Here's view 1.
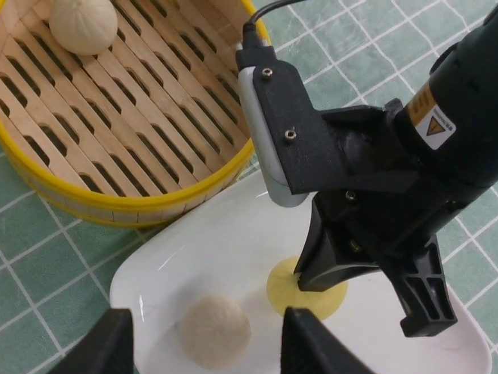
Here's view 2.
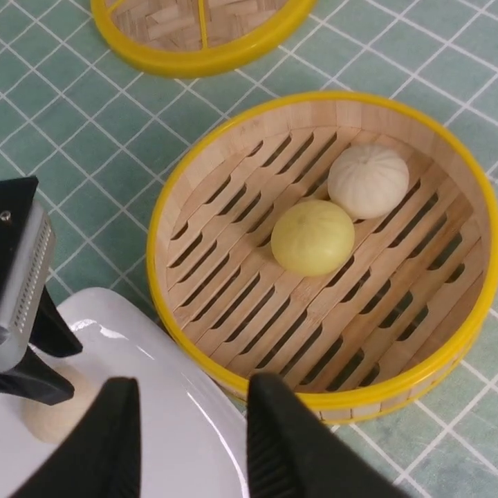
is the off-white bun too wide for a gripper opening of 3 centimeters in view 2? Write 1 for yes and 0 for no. 1
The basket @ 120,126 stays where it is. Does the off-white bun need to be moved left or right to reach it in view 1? Left
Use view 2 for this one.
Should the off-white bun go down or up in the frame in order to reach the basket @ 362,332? Down
